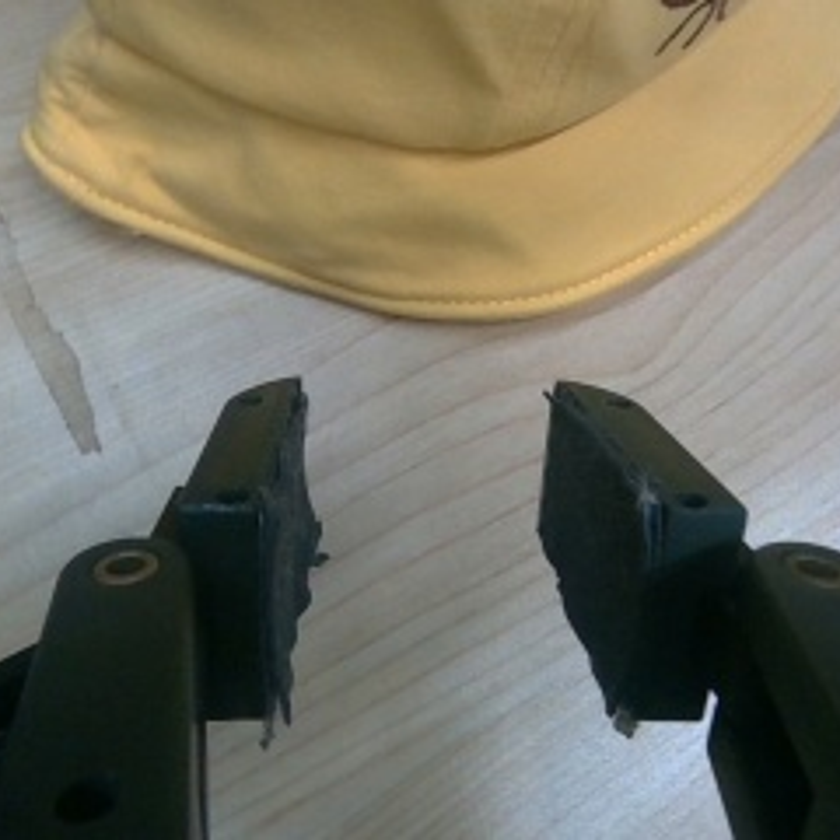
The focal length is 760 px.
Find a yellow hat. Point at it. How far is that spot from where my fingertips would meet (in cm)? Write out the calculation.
Where the fingertips would meet: pixel (426, 464), depth ≈ 11.2 cm
Yellow hat: pixel (446, 159), depth ≈ 15.3 cm
Ahead = object depth − fingertip depth = 15.3 − 11.2 = 4.1 cm
Right of the fingertips ≈ 0.8 cm
Down from the fingertips ≈ -5.9 cm
Total distance = √(ahead² + right² + down²) = √(4.1² + 0.8² + (-5.9)²) = 7.2 cm
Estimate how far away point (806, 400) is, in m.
0.172
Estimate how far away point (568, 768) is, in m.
0.152
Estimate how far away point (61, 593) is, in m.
0.070
